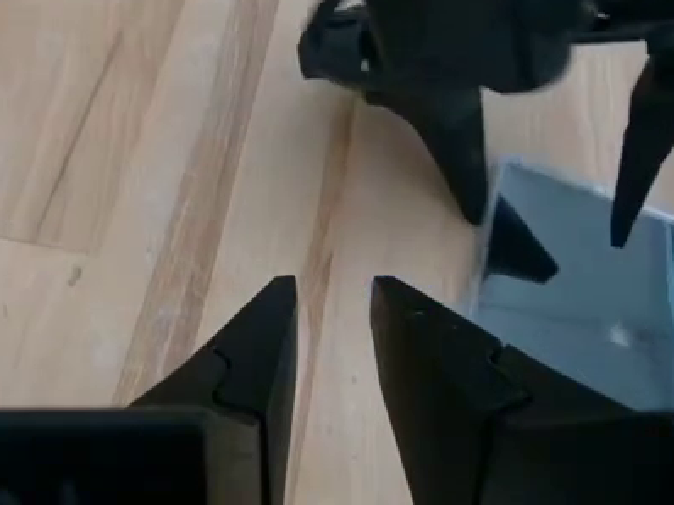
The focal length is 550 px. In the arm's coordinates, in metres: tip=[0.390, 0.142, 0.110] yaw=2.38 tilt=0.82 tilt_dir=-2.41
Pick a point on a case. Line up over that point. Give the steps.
Case: at (618, 310)
Spot straight below the gripper: (288, 380)
Error right in the image ≈ 0.140 m
Error up in the image ≈ 0.030 m
Image right, in the arm's axes = (cos(yaw), sin(yaw)) = (cos(2.38), sin(2.38)) = (-0.724, 0.690)
Image up, in the arm's axes = (-sin(yaw), cos(yaw)) = (-0.690, -0.724)
Move = error right × image right + error up × image up = 0.140 × (-0.724, 0.690) + 0.030 × (-0.690, -0.724) = (-0.122, 0.075) m
New position = tip + move = (0.390, 0.142) + (-0.122, 0.075) = (0.268, 0.217) m
Length of the move = √((-0.122)² + 0.075²) = 0.143 m
Lined up before the move (within 0.02 m)? 0.143 ≥ 0.02, so no
